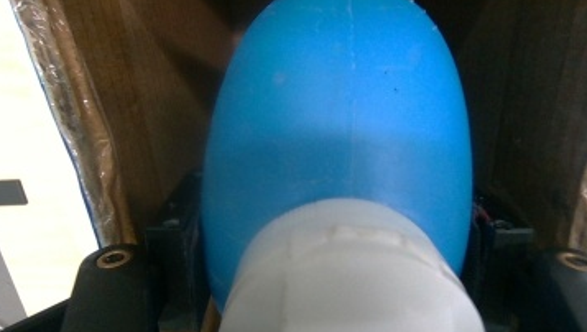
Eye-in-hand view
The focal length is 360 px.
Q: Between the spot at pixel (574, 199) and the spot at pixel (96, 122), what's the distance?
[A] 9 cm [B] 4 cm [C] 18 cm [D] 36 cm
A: A
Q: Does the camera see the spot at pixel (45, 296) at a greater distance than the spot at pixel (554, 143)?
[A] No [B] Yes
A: B
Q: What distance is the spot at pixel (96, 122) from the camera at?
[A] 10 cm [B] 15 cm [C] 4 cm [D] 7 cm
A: D
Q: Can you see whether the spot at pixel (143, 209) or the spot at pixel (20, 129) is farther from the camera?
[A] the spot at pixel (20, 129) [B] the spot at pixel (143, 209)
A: A
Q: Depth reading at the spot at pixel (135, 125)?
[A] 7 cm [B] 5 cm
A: A
